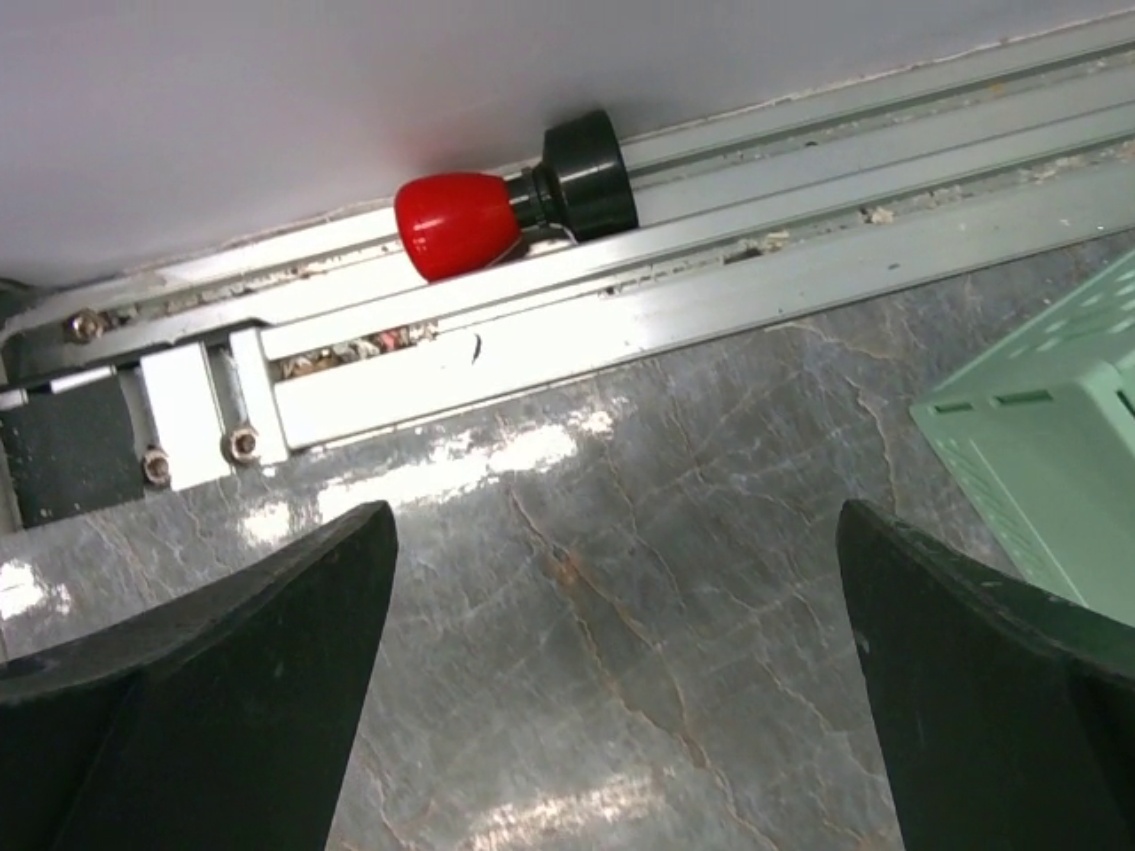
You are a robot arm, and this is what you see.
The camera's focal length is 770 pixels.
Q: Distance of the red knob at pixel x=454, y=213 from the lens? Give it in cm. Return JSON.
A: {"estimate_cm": 24.5}
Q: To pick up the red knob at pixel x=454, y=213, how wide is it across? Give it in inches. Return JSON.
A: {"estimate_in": 1.4}
